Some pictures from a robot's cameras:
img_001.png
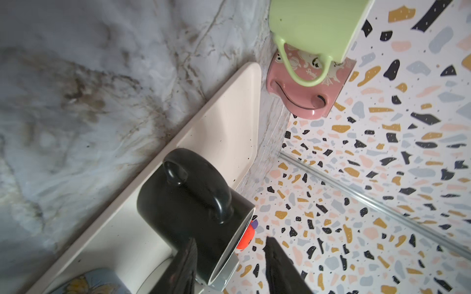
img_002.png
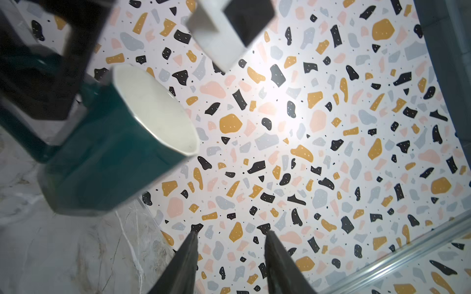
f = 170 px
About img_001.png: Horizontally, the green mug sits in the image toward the right.
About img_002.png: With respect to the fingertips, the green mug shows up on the left side of the frame.
